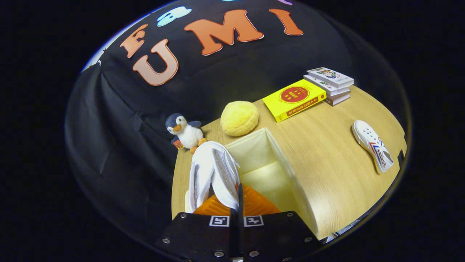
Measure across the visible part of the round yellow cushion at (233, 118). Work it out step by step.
Actual size ~ 15.1 cm
Opposite edges: (220, 118), (258, 118)
Size in the image = 258 - 220 = 38 px
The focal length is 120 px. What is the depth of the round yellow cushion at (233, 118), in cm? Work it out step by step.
Distance from the camera = focal length * actual size / size in the image = 120 * 15.1 / 38 = 47.7 cm
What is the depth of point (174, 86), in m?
0.61
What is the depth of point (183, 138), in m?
0.54
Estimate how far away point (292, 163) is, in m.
0.32
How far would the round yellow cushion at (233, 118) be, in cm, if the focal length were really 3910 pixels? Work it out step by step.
Distance from the camera = focal length * actual size / size in the image = 3910 * 15.1 / 38 = 1553.7 cm
